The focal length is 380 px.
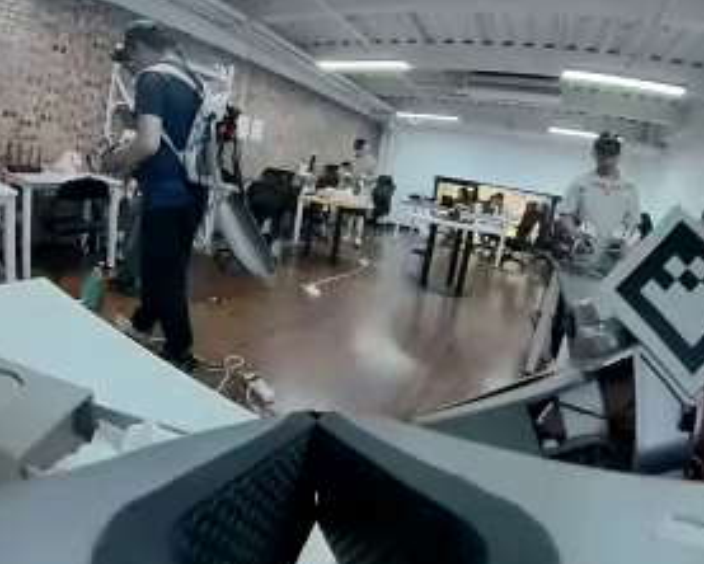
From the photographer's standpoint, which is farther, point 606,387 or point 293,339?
point 293,339

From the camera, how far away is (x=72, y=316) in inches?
22.89

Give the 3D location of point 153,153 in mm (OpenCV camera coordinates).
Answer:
(-740, -470, 1265)

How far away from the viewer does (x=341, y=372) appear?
2152 millimetres

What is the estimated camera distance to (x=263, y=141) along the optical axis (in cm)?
477.8

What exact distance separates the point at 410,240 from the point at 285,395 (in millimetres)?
4408

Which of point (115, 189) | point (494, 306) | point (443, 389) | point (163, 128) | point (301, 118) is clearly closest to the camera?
point (163, 128)

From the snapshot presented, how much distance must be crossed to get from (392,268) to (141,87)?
3.642 meters

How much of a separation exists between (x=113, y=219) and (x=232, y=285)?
43.69 inches

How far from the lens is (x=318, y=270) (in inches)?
156.28

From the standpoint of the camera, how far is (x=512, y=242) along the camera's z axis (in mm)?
5575

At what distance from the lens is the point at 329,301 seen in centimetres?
319.2

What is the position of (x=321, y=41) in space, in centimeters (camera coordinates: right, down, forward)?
(-38.3, -336.1, 472.3)

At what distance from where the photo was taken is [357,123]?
19.491 ft

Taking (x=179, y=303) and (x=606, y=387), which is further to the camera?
(x=179, y=303)

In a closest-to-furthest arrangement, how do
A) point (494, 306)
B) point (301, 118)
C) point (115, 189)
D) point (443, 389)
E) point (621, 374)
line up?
1. point (621, 374)
2. point (443, 389)
3. point (115, 189)
4. point (494, 306)
5. point (301, 118)

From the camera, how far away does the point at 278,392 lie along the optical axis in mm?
1851

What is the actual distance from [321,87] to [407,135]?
5.014ft

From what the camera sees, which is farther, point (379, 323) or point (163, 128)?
point (379, 323)

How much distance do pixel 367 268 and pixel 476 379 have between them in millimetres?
2239

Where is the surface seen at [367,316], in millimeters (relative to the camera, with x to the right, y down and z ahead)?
(120, 269, 3019)

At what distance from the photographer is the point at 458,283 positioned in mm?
3869

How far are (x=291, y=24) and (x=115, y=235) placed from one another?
343.0 cm
